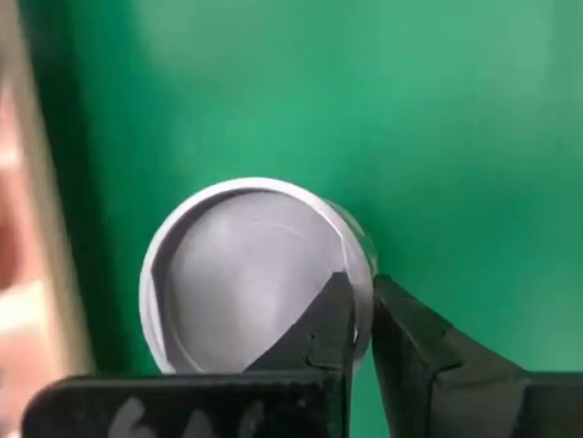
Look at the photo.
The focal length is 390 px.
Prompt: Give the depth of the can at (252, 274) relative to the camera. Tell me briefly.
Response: Somewhere near 5 inches.

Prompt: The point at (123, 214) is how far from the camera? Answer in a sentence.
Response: I'd say 9 inches.

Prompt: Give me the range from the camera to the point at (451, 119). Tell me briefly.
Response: About 6 inches.

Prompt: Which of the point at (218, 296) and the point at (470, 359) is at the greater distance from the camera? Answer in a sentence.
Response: It would be the point at (218, 296).

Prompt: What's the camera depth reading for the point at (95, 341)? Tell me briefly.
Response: Somewhere near 10 inches.

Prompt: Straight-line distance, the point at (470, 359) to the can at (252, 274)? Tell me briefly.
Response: Around 3 inches.

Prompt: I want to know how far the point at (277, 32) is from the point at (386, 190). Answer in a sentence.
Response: I get 3 inches.

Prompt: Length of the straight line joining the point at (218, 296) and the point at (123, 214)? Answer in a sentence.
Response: I get 5 inches.

